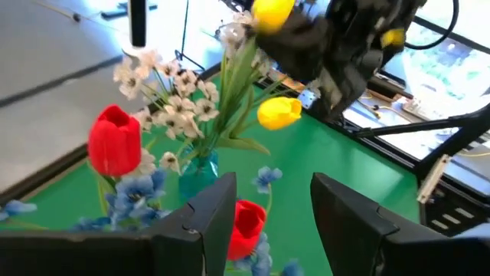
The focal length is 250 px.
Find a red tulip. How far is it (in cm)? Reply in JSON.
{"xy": [115, 136], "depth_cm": 15.7}
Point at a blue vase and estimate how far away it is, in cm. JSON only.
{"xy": [197, 177], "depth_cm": 43.7}
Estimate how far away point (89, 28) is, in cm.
236.3
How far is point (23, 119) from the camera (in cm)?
148.6
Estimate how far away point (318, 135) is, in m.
0.788
